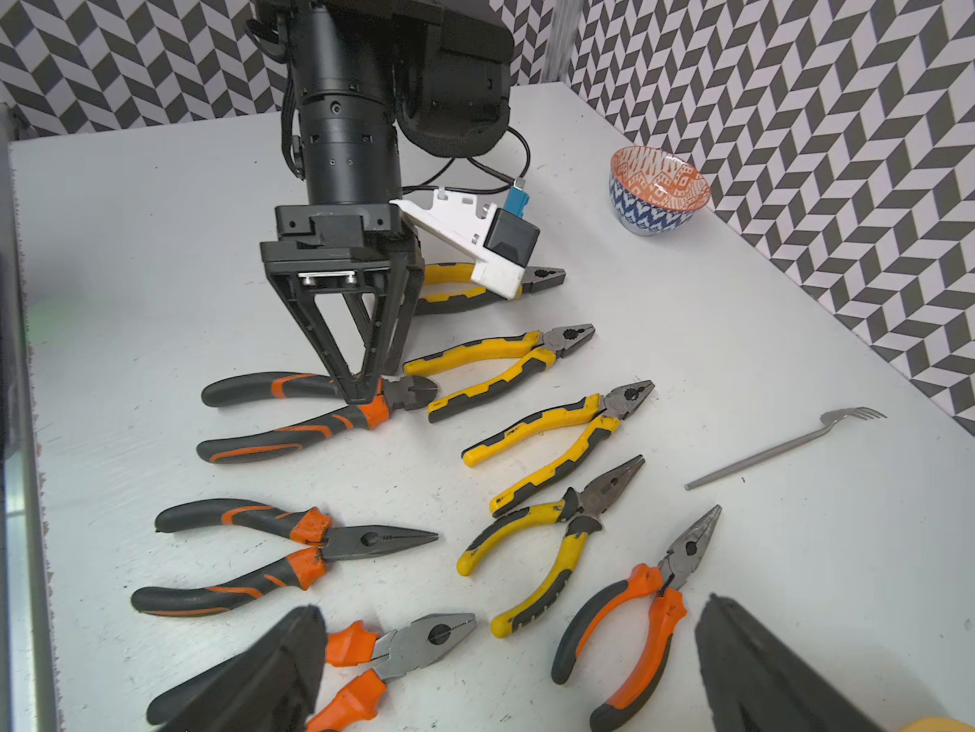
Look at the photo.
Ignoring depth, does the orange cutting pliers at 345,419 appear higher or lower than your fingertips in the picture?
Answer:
higher
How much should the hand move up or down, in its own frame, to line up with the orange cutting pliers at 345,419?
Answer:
down 6 centimetres
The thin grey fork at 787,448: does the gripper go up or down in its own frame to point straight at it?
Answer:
down
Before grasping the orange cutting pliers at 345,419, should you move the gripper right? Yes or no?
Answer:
no
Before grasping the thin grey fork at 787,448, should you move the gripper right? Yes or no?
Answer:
yes
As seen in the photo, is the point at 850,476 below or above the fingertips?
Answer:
above
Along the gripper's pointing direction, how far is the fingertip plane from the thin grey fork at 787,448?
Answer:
24 centimetres
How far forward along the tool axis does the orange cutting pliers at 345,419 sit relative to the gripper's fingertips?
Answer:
19 centimetres
